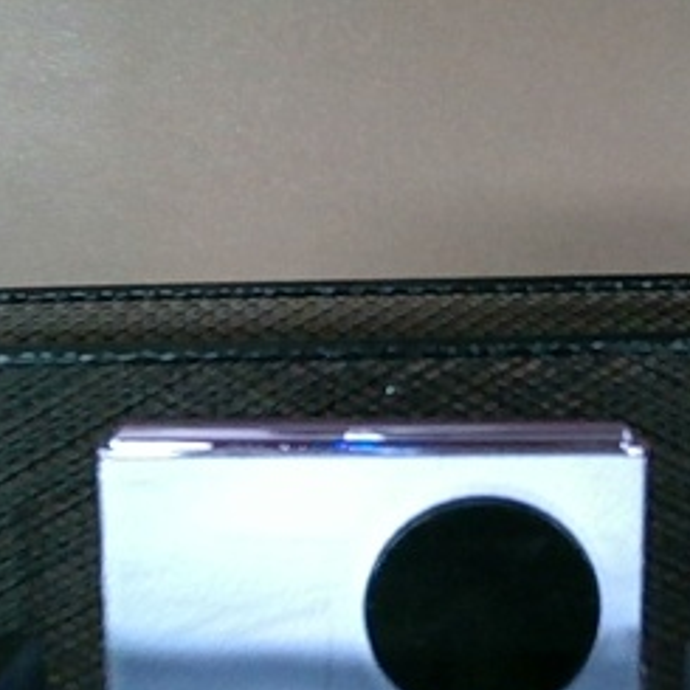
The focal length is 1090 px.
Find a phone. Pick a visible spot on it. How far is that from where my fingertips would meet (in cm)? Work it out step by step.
Where the fingertips would meet: at (374, 668), depth ≈ 16.4 cm
Phone: at (370, 680), depth ≈ 14.9 cm
Ahead = object depth − fingertip depth = 14.9 − 16.4 = -1.5 cm
Right of the fingertips ≈ 0.0 cm
Down from the fingertips ≈ -0.4 cm
Total distance = √(ahead² + right² + down²) = √((-1.5)² + 0.0² + (-0.4)²) = 1.6 cm
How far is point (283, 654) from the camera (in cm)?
14.8
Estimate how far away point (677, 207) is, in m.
0.227
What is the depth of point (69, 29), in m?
0.221
